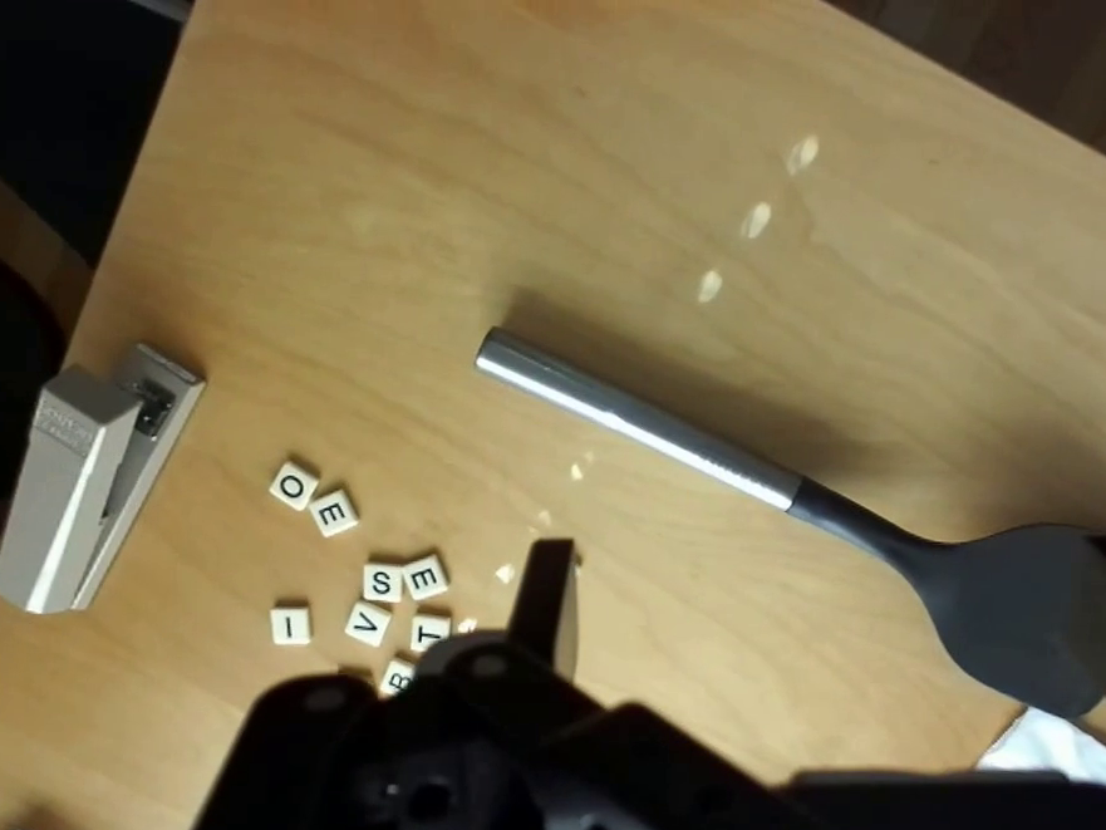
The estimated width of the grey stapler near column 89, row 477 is 2 inches.
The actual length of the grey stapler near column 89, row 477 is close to 5 inches.
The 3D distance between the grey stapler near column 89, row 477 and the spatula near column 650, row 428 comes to 10 inches.
